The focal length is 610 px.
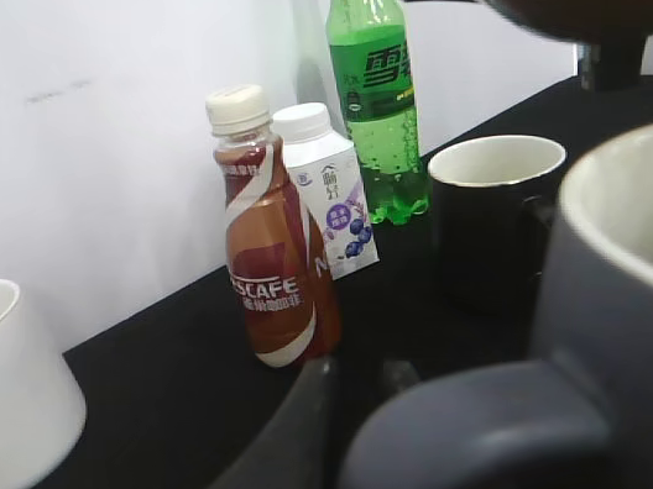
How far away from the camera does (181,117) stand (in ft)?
1.47

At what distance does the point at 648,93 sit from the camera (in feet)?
2.19

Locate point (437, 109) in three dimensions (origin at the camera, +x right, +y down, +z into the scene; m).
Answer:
(0.116, -0.142, 0.633)

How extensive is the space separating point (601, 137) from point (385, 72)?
0.26 m

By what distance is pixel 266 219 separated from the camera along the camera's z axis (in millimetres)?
319

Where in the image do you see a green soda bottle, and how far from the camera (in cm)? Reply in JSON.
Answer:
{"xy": [374, 100], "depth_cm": 45.7}

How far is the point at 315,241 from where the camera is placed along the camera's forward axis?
334 millimetres

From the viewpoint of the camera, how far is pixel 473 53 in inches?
25.60

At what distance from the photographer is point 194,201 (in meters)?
0.47

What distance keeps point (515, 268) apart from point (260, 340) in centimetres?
15.1

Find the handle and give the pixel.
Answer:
[468,425]

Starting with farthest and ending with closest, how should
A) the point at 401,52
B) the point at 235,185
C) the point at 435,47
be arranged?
the point at 435,47 > the point at 401,52 > the point at 235,185

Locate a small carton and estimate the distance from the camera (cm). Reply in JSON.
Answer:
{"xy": [333, 187], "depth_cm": 41.3}

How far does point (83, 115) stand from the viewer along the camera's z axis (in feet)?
1.33

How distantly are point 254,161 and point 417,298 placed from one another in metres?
0.15

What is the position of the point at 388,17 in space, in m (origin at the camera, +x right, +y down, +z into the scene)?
(0.045, -0.165, 0.442)

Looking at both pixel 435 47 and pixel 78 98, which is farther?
pixel 435 47

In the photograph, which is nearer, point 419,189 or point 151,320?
point 151,320

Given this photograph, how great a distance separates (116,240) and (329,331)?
181 mm

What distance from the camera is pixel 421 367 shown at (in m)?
0.34
